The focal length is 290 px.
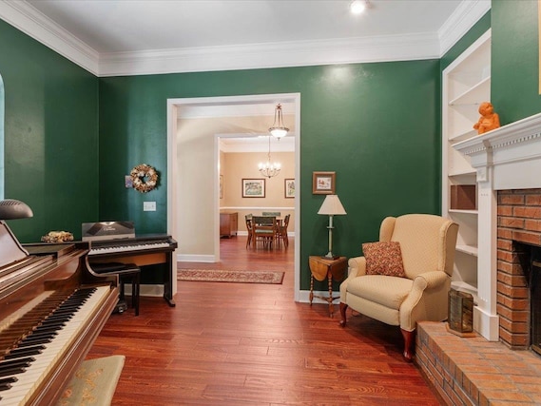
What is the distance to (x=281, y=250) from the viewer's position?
6.81 meters

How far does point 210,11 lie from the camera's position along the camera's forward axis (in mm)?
2814

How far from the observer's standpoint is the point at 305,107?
3479 mm

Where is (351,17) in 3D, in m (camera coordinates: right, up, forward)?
(0.81, 1.86, 2.90)

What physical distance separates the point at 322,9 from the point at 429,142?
1843 mm

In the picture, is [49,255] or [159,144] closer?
[49,255]

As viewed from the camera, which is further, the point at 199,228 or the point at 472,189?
the point at 199,228

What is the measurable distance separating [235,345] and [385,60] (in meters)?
3.41

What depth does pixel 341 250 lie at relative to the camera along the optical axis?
345 centimetres

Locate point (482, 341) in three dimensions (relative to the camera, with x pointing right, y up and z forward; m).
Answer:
(1.41, -0.92, 1.91)

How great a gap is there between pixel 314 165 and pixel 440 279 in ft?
5.85

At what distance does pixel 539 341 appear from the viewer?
1769 millimetres

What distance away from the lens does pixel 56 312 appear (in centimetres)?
128

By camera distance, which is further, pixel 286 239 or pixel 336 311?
pixel 286 239

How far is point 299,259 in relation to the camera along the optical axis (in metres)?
3.52

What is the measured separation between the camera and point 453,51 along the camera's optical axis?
3.03 meters

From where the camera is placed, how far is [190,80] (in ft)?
12.0

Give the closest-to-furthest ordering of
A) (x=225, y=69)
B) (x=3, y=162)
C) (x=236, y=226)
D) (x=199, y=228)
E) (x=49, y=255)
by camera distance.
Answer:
1. (x=49, y=255)
2. (x=3, y=162)
3. (x=225, y=69)
4. (x=199, y=228)
5. (x=236, y=226)

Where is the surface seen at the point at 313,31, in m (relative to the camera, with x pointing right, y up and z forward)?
(0.47, 1.88, 3.16)

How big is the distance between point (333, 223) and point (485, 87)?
1.99 meters

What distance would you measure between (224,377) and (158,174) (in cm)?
257

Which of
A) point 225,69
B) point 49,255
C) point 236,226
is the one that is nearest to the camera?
point 49,255

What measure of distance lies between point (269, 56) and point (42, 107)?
2.52m
